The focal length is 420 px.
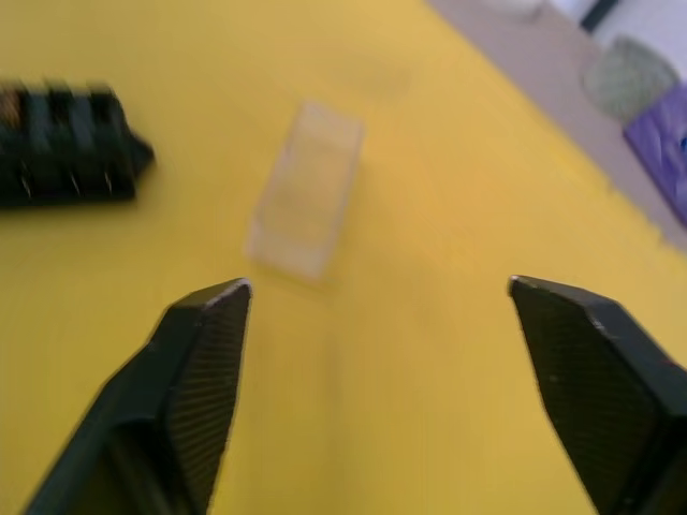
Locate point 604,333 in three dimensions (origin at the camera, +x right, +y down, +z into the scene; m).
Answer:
(0.042, 0.012, 0.067)

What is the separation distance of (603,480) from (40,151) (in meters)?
0.18

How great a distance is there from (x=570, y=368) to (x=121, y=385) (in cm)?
7.5

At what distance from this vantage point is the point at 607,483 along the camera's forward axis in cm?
6.7

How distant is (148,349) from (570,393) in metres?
0.07

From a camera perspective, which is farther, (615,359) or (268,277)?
(268,277)

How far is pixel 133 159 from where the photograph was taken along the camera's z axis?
0.555 feet

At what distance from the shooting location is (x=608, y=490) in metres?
0.07

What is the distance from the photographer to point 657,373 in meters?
0.06

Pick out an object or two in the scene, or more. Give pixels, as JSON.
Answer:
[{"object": "clear cover", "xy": [306, 192]}]

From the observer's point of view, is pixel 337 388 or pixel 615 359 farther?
pixel 337 388

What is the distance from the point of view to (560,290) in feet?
0.27

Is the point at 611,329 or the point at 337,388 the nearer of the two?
the point at 611,329

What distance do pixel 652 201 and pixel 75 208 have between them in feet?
1.48

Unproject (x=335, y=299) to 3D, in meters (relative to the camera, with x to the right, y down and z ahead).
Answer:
(-0.004, 0.019, 0.181)

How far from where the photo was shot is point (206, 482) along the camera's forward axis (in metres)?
0.07

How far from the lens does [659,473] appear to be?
60 mm

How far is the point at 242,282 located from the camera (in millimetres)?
97
